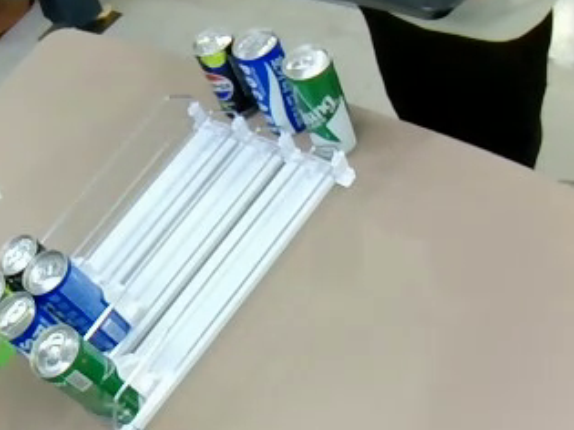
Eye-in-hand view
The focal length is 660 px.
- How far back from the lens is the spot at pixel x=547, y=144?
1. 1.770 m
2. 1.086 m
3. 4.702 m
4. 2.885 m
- 1
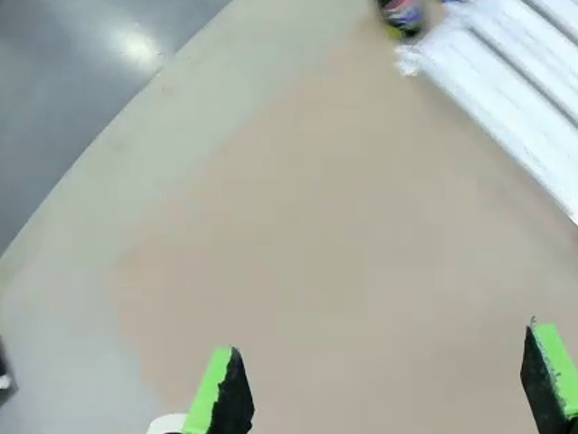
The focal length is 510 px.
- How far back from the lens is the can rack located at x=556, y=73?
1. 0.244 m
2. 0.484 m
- 2
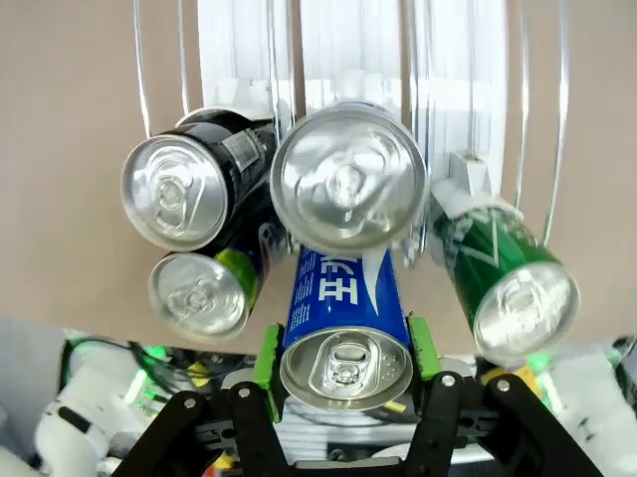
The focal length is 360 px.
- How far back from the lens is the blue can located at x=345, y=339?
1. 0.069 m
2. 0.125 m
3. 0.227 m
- 2
